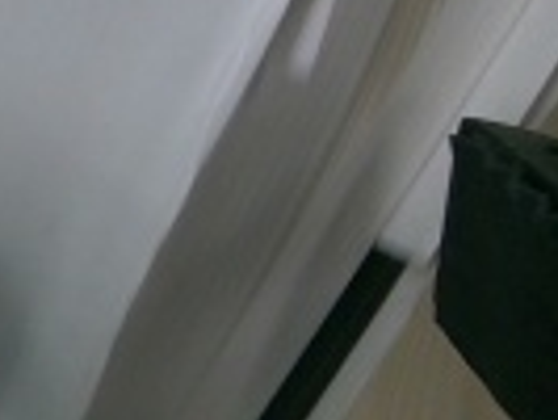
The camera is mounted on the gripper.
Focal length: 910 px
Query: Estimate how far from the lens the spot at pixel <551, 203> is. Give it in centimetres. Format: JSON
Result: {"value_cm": 9}
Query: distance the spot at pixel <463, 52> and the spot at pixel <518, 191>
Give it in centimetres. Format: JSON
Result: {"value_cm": 5}
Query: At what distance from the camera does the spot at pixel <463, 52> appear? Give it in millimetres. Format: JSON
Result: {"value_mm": 141}
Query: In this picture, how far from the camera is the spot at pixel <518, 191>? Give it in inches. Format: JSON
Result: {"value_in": 4}
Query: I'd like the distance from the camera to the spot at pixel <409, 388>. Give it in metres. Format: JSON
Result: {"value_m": 0.23}
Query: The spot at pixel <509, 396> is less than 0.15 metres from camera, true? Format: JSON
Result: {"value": true}
